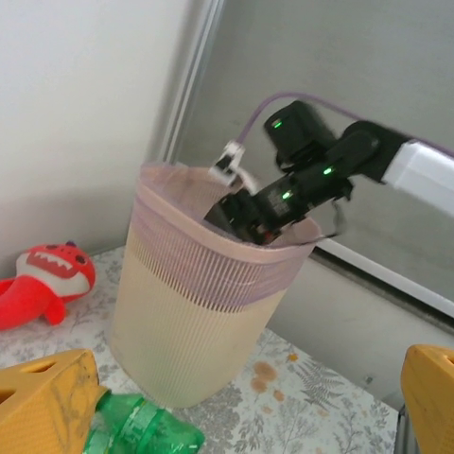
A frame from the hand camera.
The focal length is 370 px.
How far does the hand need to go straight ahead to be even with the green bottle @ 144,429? Looks like 23.0 cm.
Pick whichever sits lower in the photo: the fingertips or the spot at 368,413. In the photo, the spot at 368,413 appears lower than the fingertips.
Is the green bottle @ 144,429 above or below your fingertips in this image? In the image, the green bottle @ 144,429 is below the fingertips.
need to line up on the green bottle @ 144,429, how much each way Adjust 12.4 cm left and 34.5 cm down.
